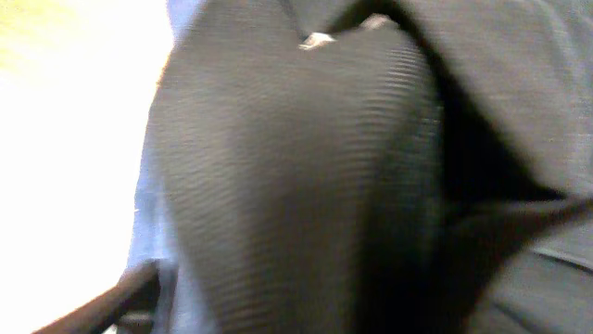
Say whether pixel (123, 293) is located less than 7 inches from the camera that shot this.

yep

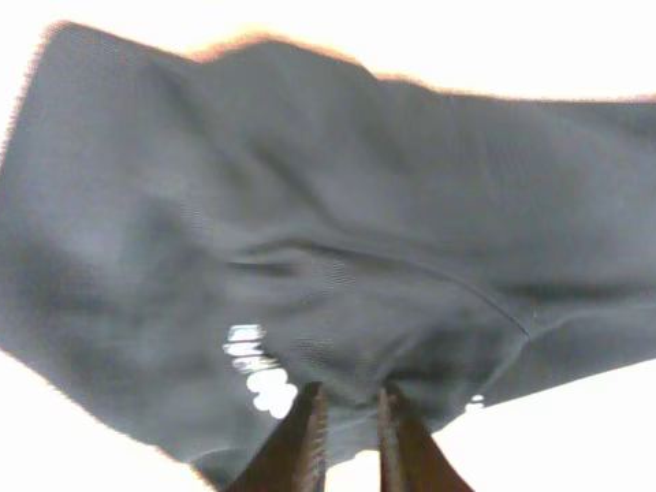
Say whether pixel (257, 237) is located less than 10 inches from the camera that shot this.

yep

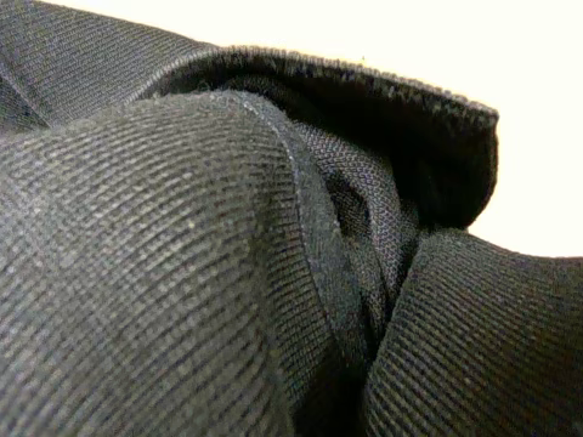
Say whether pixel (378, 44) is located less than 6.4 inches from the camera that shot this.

nope

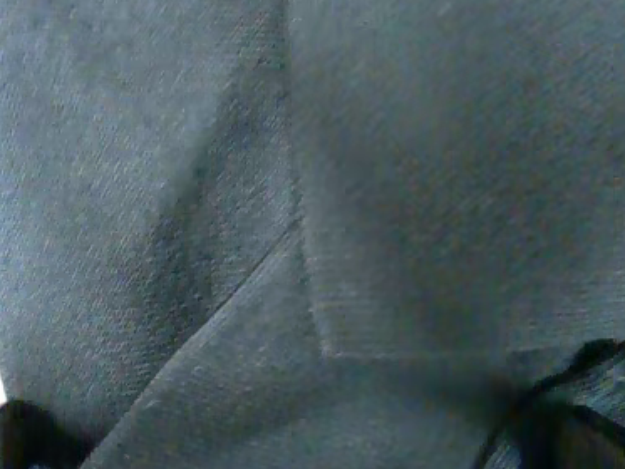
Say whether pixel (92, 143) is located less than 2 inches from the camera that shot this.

nope

